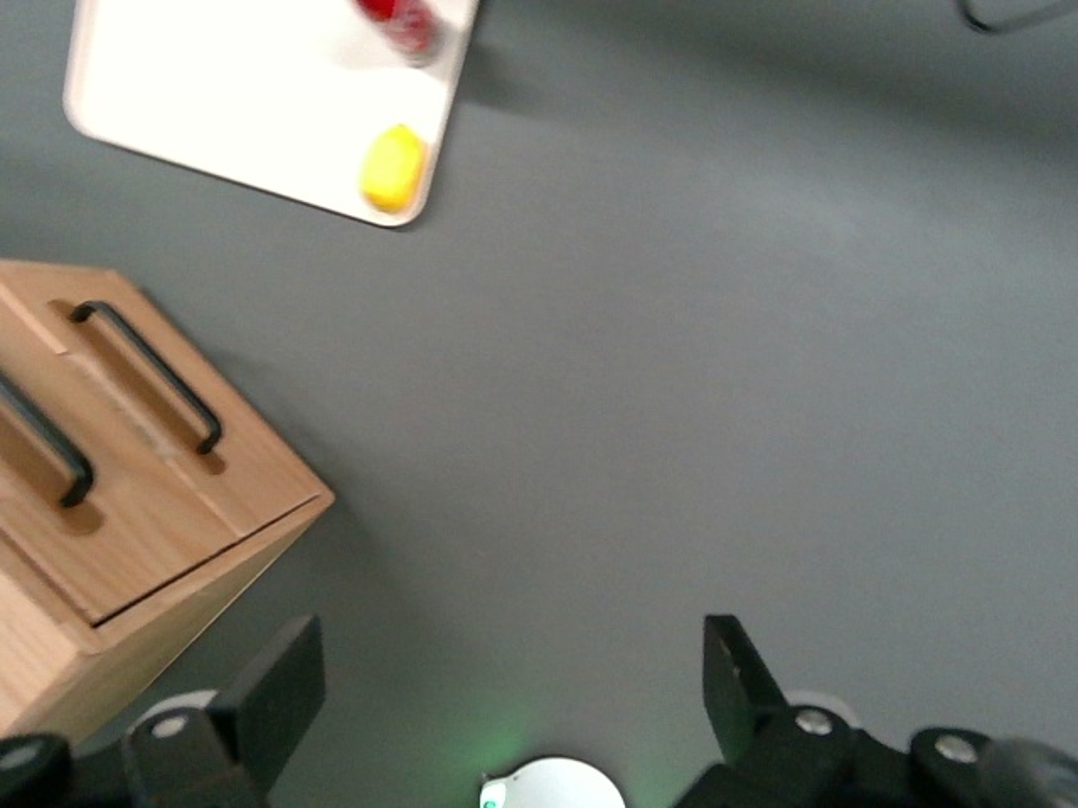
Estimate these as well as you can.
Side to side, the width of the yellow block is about 5.2 cm.
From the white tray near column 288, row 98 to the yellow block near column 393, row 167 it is 14.4 cm.
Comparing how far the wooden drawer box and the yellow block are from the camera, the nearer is the wooden drawer box.
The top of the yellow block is 3.9 cm above the table.
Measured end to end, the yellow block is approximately 7.8 cm.
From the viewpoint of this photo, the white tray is 64.1 cm away.
